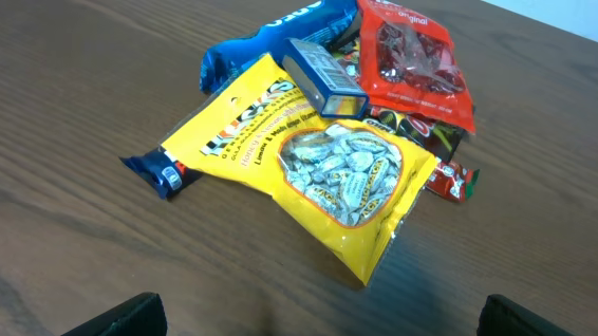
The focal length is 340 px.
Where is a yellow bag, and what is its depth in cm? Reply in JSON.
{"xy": [341, 172], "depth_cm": 22.3}
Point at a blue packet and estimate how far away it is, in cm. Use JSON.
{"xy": [318, 22], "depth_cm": 30.3}
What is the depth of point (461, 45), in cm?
41.4
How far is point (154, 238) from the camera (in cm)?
21.0
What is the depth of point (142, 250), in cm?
20.4
